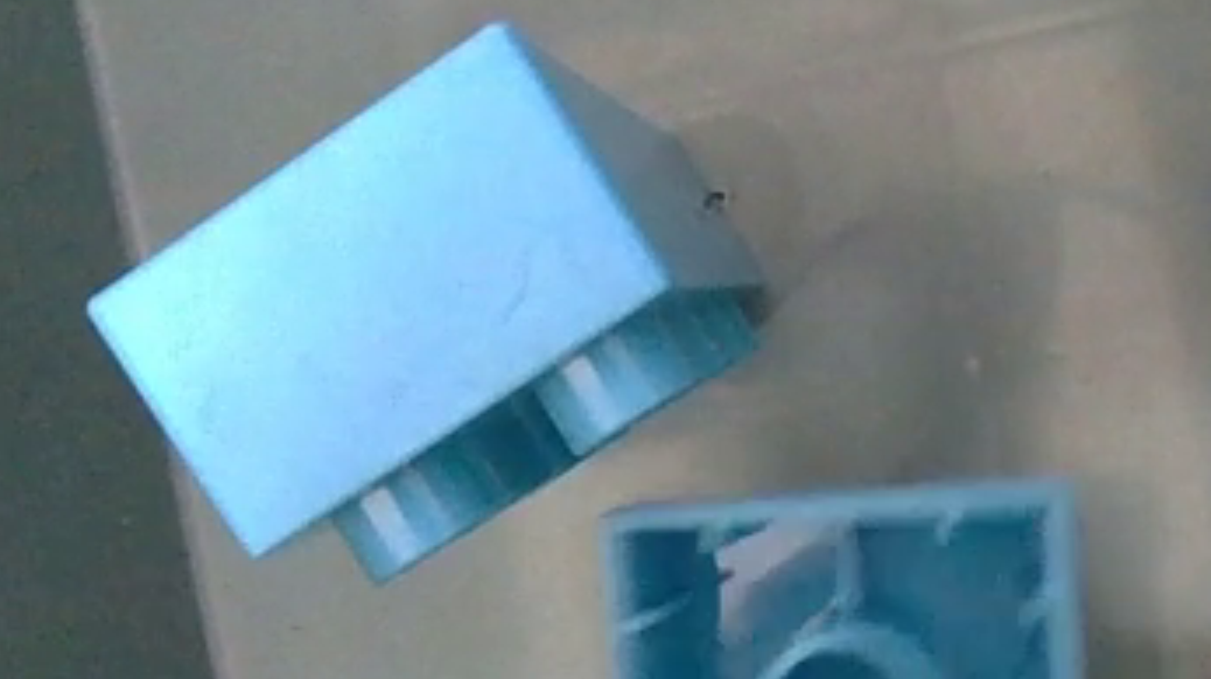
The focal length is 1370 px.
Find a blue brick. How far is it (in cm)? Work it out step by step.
Location: (495, 271)
Opposite edges: (326, 142), (546, 479)
Size in the image = √((546 - 326)² + (479 - 142)²) = 402 px
Physical size ≈ 2.5 cm
Distance = focal length · physical size / size in the image = 1370 · 2.5 / 402 = 8.5 cm
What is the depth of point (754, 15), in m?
0.142
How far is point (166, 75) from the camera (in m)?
0.145
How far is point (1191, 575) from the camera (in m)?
0.141
